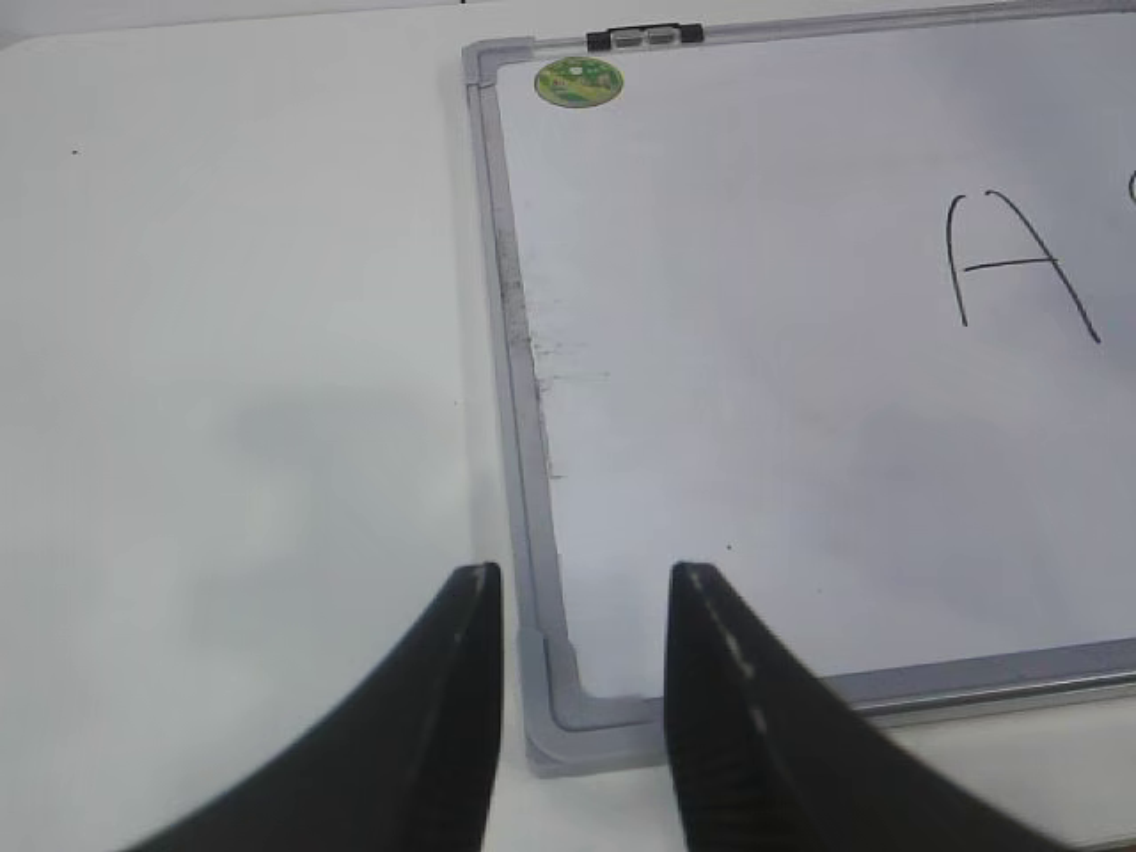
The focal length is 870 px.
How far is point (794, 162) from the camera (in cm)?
49.0
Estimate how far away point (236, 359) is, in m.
0.417
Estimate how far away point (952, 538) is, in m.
0.343
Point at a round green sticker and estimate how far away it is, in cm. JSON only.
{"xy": [577, 80], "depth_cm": 54.3}
